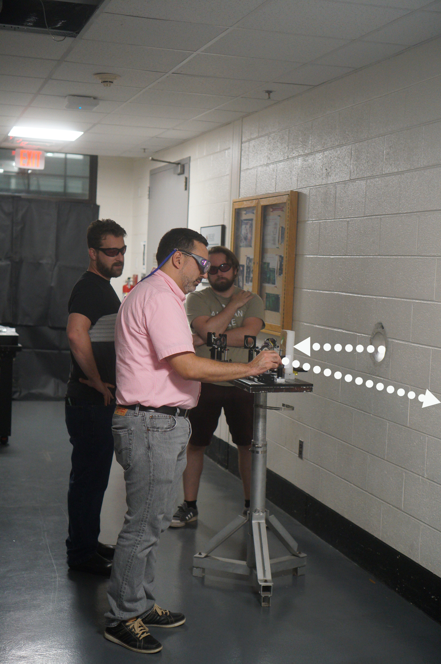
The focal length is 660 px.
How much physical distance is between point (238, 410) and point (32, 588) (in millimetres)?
1414

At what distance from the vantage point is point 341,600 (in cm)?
298

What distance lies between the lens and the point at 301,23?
2824 mm

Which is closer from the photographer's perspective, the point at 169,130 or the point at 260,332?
the point at 260,332

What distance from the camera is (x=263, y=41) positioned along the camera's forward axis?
10.2 feet

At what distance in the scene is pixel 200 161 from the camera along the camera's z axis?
224 inches

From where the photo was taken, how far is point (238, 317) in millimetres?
3721

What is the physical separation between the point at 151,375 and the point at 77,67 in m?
2.20

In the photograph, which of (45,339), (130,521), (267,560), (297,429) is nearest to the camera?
(130,521)

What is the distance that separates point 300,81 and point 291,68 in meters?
0.26

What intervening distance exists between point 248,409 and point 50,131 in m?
3.51

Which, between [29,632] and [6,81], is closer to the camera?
[29,632]

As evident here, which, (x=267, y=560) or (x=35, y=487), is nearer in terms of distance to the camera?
(x=267, y=560)

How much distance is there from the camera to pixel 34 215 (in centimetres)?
717

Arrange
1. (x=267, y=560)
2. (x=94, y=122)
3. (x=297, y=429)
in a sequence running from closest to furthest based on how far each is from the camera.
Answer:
(x=267, y=560)
(x=297, y=429)
(x=94, y=122)

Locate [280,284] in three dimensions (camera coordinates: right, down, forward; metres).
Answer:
(0.38, -0.30, 4.18)

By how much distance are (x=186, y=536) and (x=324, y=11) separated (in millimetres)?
2689

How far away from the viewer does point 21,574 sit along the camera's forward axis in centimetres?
307

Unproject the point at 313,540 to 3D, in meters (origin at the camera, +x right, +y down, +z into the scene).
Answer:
(0.52, 1.17, 3.69)

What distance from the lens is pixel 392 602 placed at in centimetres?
298

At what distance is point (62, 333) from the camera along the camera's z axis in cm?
732

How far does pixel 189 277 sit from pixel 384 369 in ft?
3.95

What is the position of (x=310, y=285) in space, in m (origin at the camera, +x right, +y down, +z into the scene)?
(0.53, -0.27, 3.90)
